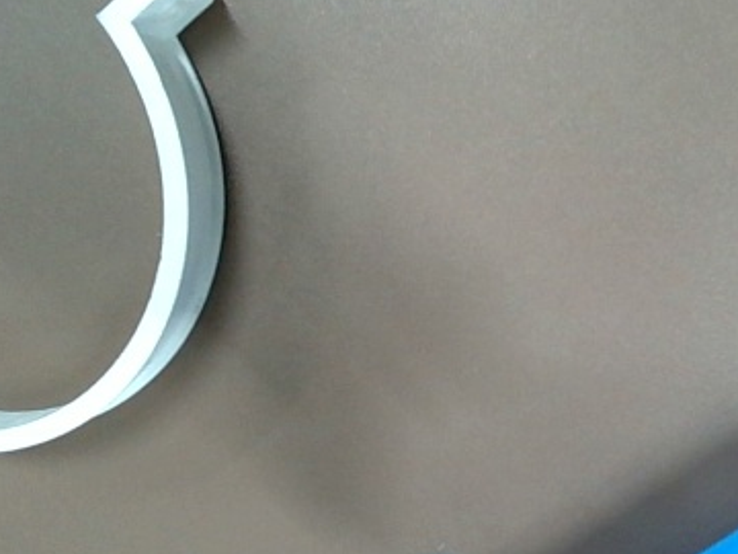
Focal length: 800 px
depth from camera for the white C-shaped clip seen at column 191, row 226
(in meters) 0.240
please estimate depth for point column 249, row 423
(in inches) 10.5
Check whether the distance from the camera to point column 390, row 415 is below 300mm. Yes.
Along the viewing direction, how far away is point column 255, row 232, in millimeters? 258
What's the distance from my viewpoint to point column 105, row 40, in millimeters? 263
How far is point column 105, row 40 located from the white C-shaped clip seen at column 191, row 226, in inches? 2.7
